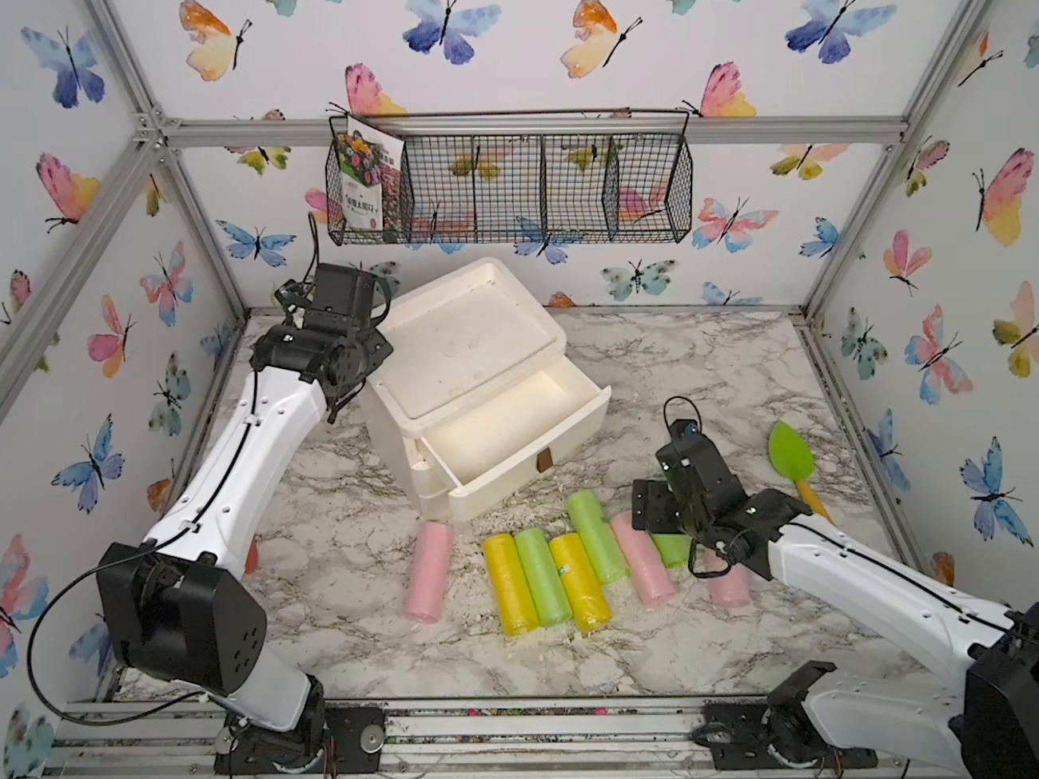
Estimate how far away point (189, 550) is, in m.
0.43
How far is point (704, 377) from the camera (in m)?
1.13
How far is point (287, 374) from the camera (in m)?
0.54
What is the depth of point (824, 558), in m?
0.54
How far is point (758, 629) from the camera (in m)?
0.84
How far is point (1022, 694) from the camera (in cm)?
40.5
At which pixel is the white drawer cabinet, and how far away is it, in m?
(475, 381), 0.812 m
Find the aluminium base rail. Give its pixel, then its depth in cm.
(713, 745), 74.3 cm
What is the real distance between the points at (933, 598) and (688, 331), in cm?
77.4
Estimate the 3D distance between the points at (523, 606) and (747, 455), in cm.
47.1
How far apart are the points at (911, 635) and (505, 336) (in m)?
0.56
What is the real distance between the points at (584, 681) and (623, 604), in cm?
11.9
